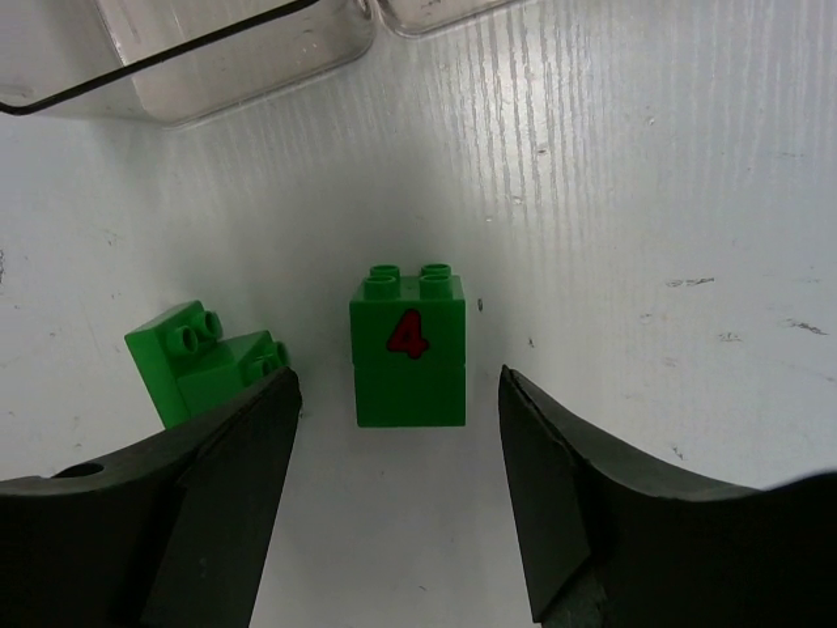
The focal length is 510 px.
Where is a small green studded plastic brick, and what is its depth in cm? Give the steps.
Position in the image: (408, 319)
Edges: (352, 346), (465, 345)
Size in the image = sqrt((465 - 352)^2 + (346 - 345)^2) = 113 px
Physical size: about 3.1 cm
Depth = focal length * physical size / size in the image = 510 * 3.1 / 113 = 14.0 cm
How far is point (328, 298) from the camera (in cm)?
17.1
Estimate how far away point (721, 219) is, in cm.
15.9
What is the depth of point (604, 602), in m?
0.070
